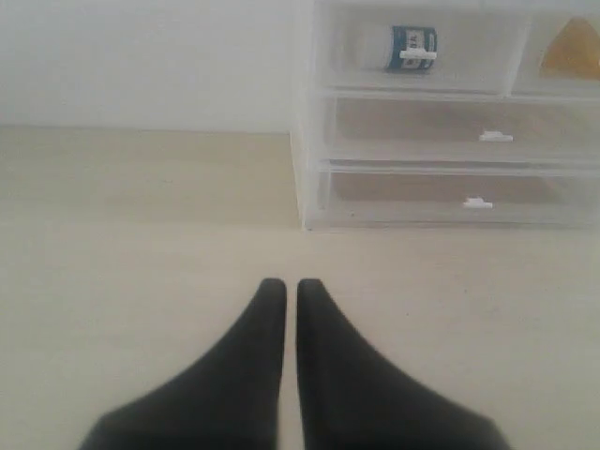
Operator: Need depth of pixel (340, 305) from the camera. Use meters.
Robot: Roughly 0.392m.
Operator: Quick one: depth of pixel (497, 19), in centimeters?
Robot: Roughly 38.0cm.
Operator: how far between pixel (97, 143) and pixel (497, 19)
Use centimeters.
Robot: Roughly 52.2cm.
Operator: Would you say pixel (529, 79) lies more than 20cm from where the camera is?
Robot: Yes.
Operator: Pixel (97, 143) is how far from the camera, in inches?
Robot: Roughly 25.5in.
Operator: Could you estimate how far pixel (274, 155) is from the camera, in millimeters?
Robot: Roughly 640mm.
